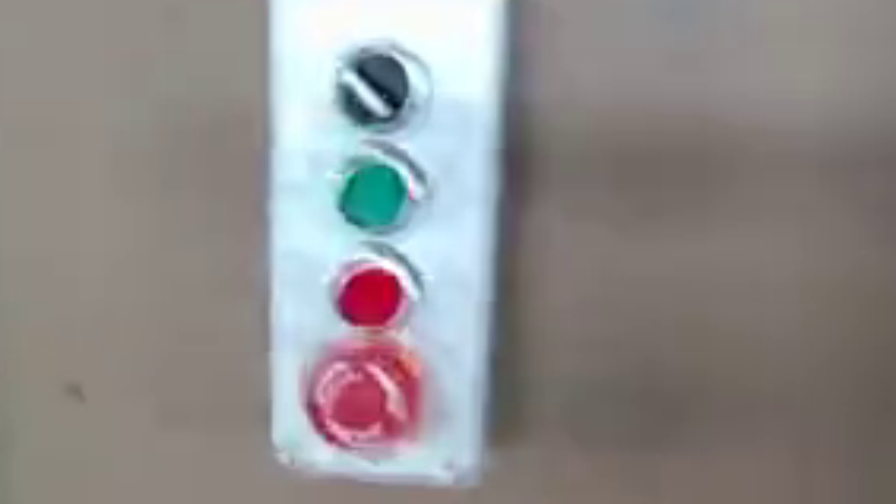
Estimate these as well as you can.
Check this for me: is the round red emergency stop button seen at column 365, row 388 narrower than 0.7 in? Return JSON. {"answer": false}
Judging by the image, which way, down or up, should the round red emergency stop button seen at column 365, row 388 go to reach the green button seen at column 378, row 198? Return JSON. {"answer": "up"}
